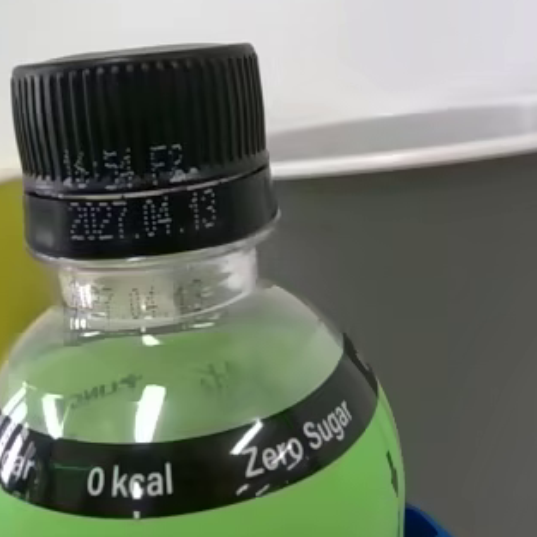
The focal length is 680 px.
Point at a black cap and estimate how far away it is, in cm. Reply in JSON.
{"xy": [165, 150], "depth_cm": 8.3}
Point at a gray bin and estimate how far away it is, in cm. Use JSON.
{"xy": [482, 280], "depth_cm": 19.5}
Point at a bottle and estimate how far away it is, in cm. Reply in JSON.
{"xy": [179, 520], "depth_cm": 8.1}
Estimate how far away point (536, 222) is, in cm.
19.0
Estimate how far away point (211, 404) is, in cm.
8.6
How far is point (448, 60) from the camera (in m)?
0.346
